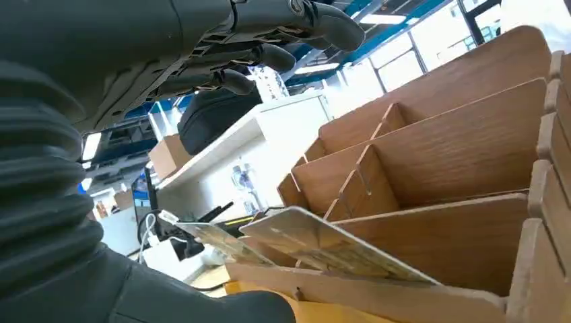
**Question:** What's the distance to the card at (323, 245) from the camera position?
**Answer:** 9.4cm

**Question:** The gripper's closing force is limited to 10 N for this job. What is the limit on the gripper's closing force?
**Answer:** The closing force is limited to 10 N.

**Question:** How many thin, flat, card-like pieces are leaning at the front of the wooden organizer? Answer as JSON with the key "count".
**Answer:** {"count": 2}

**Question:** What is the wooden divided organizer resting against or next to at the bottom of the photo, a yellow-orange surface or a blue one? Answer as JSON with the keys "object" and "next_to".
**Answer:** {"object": "wooden divided organizer", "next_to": "yellow-orange surface"}

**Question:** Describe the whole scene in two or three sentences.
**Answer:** A black robotic hand and a ribbed dark sleeve fill the left side of a tilted view. On the right is a brown wooden organizer split into compartments, with thin flat pieces leaning at its front. Behind it are a white shelf, a cardboard box and a bright indoor room with large windows and ceiling lights.

